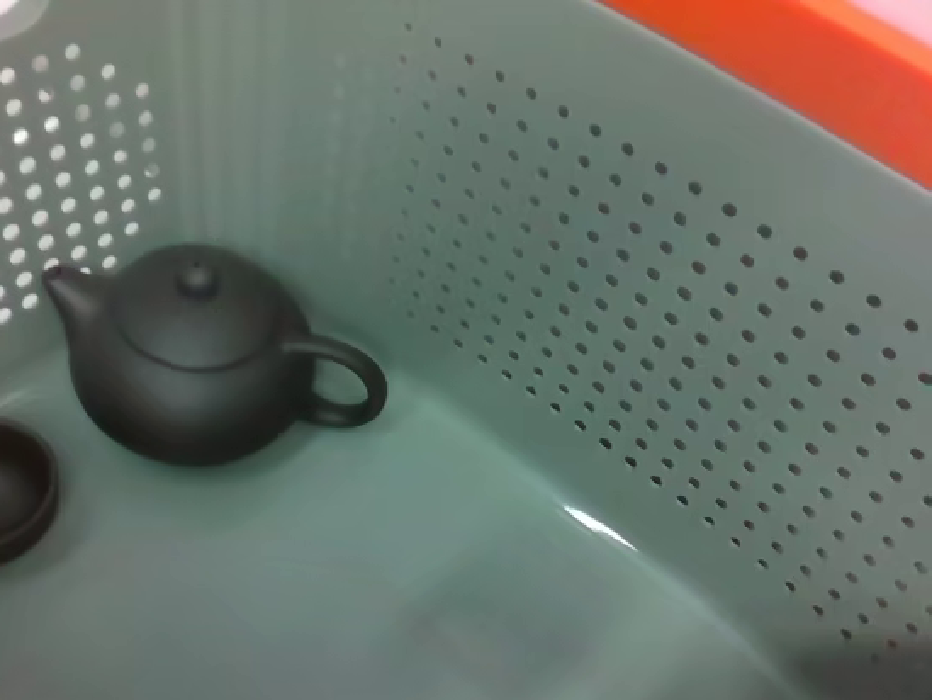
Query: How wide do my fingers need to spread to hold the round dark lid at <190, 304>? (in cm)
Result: 5.4 cm
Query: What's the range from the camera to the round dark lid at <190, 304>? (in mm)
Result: 330 mm
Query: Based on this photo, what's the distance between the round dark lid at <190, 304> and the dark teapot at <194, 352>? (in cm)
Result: 1.6 cm
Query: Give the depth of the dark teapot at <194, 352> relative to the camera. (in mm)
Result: 325 mm
